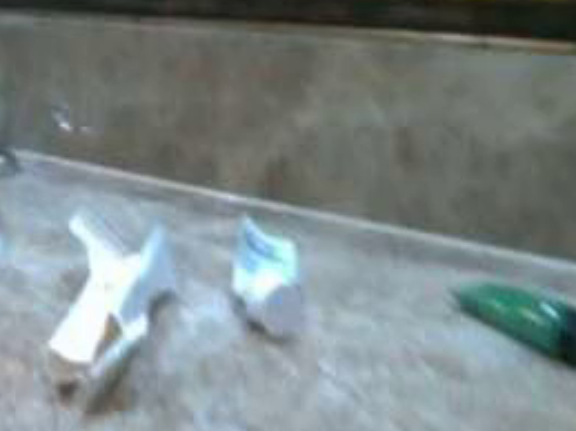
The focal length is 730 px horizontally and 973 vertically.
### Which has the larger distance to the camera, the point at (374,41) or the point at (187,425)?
The point at (374,41).

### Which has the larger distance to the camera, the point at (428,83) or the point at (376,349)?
The point at (428,83).

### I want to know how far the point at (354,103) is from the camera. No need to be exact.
Close to 65 centimetres.

